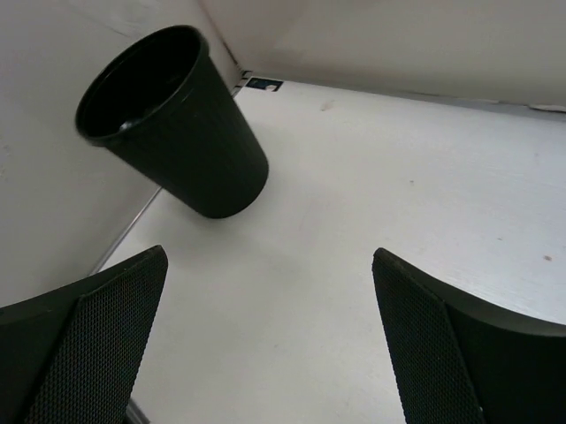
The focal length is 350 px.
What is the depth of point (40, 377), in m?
0.076
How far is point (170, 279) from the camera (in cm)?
65.4
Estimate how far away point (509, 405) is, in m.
0.063
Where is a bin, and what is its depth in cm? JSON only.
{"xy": [208, 155], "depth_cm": 53.6}
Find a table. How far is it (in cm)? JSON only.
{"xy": [380, 176], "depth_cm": 58.2}
